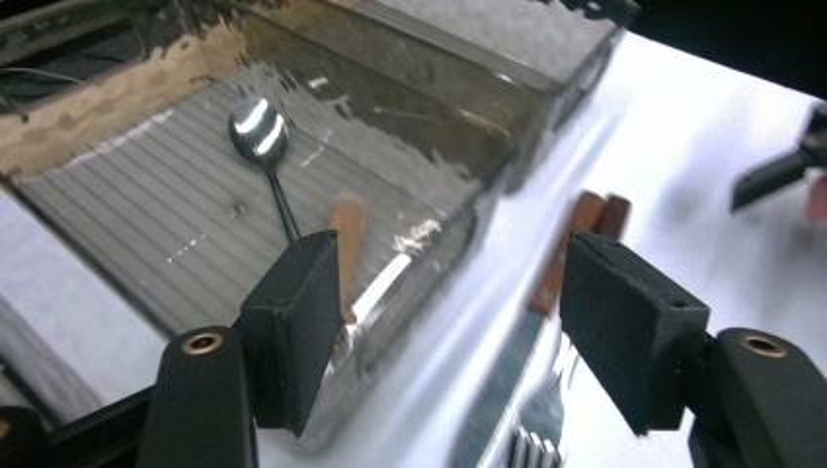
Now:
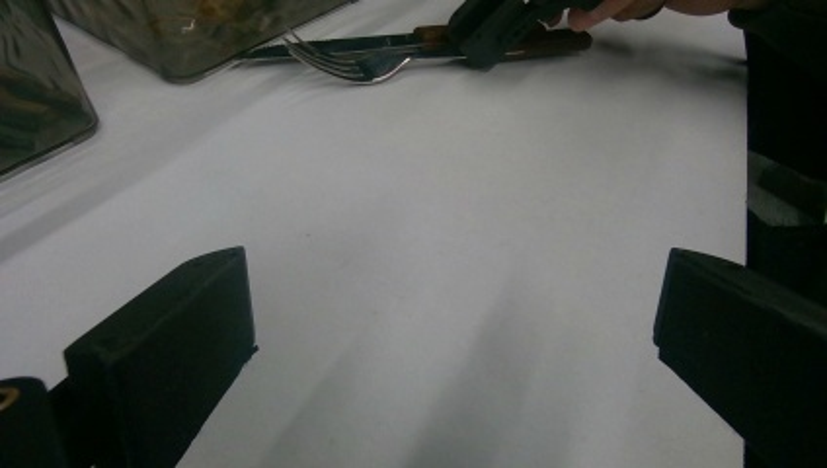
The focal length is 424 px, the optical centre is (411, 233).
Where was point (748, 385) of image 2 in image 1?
on the gripper
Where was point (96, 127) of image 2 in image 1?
out of view
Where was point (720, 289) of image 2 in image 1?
on the gripper
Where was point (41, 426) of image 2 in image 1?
on the gripper
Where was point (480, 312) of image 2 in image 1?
out of view
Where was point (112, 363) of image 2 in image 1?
on the gripper
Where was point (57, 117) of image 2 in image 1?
out of view
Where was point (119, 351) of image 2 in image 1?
on the gripper
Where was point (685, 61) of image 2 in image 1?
out of view
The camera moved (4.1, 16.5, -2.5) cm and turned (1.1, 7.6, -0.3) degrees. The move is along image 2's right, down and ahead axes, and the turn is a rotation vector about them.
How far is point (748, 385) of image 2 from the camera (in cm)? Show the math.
Same point in image 1: it moves with the camera, so can't triangulate
Estimated depth ≈ 6.5 cm
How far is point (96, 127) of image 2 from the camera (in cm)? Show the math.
Same point in image 1: out of view, so can't triangulate
Estimated depth ≈ 16.9 cm
